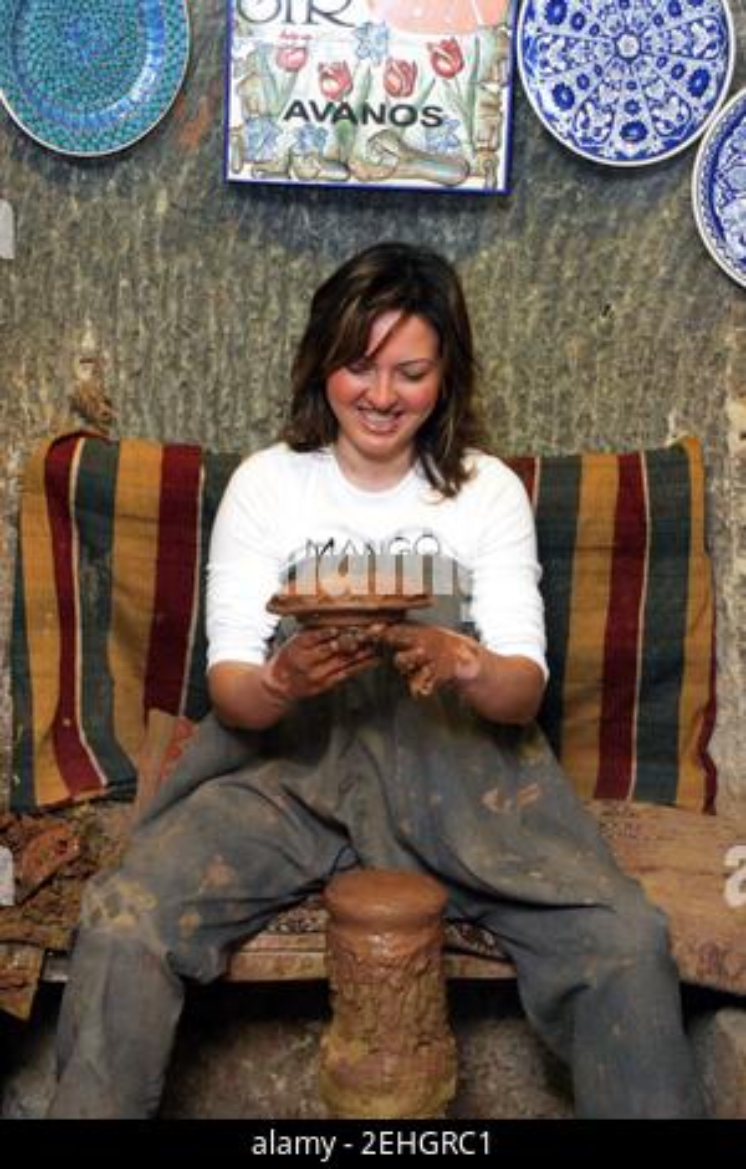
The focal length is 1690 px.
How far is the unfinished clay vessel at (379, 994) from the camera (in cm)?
254.3
